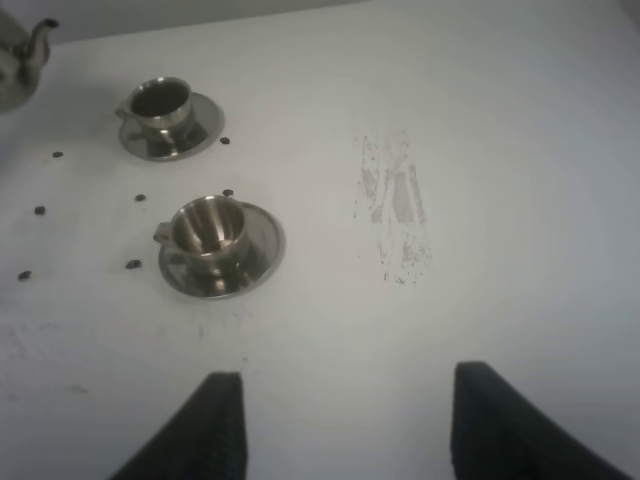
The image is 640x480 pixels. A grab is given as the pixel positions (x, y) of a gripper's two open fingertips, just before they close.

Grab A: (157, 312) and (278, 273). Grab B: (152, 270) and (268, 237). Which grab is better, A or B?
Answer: B

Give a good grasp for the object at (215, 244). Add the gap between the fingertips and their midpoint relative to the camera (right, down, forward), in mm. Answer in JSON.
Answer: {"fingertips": [[158, 275], [266, 232]], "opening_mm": 86, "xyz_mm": [-78, 7, 452]}

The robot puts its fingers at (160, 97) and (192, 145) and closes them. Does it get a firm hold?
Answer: Yes

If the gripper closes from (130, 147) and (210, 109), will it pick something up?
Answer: Yes

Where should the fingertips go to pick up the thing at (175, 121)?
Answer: [[120, 139], [209, 106]]

